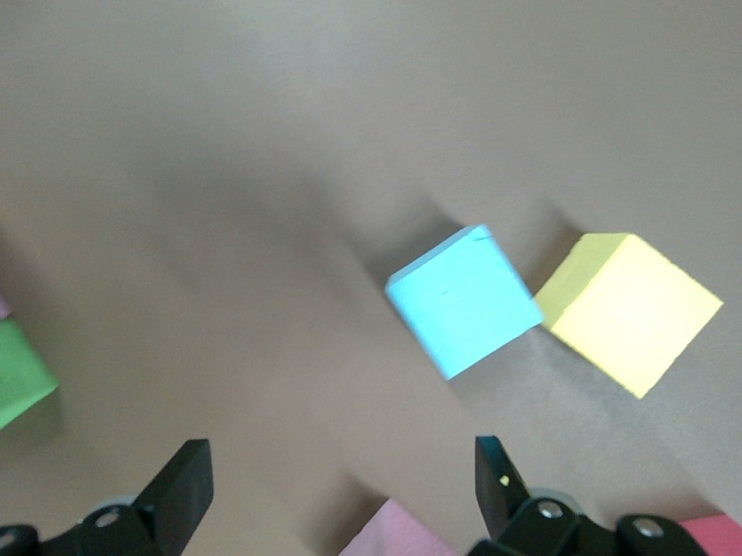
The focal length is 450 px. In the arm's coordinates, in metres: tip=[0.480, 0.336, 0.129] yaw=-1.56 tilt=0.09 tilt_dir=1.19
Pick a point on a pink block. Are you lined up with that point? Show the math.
Pink block: at (392, 533)
Spot straight below the gripper: (372, 353)
Gap right in the image ≈ 0.013 m
Gap up in the image ≈ -0.126 m
Image right, in the arm's axes = (cos(yaw), sin(yaw)) = (cos(-1.56), sin(-1.56)) = (0.011, -1.000)
Image up, in the arm's axes = (-sin(yaw), cos(yaw)) = (1.000, 0.011)
Move = gap right * image right + gap up * image up = 0.013 * (0.011, -1.000) + (-0.126) * (1.000, 0.011) = (-0.126, -0.014) m
Goal = tip + move = (0.480, 0.336) + (-0.126, -0.014) = (0.354, 0.322) m
Length of the move = sqrt((-0.126)^2 + (-0.014)^2) = 0.127 m
Lined up (within 0.02 m)? 0.127 >= 0.02, so no
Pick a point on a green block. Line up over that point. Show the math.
Green block: at (27, 381)
Spot straight below the gripper: (372, 353)
Gap right in the image ≈ -0.232 m
Gap up in the image ≈ -0.017 m
Image right, in the arm's axes = (cos(yaw), sin(yaw)) = (cos(-1.56), sin(-1.56)) = (0.011, -1.000)
Image up, in the arm's axes = (-sin(yaw), cos(yaw)) = (1.000, 0.011)
Move = gap right * image right + gap up * image up = -0.232 * (0.011, -1.000) + (-0.017) * (1.000, 0.011) = (-0.020, 0.232) m
Goal = tip + move = (0.480, 0.336) + (-0.020, 0.232) = (0.460, 0.568) m
Length of the move = sqrt((-0.020)^2 + 0.232^2) = 0.233 m
Already lined up (within 0.02 m)? 0.233 >= 0.02, so no
